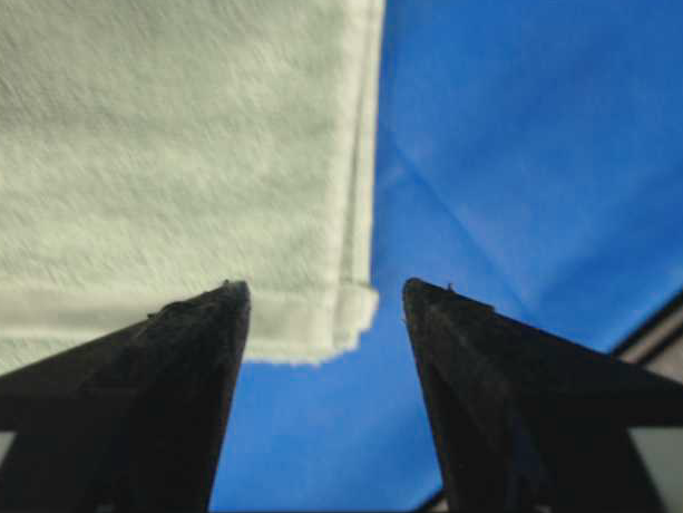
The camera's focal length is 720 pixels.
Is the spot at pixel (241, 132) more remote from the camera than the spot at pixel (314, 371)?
no
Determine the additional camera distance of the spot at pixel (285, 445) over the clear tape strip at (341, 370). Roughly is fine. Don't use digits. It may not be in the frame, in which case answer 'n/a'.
n/a
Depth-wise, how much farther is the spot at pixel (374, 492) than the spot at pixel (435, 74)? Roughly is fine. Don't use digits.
five centimetres
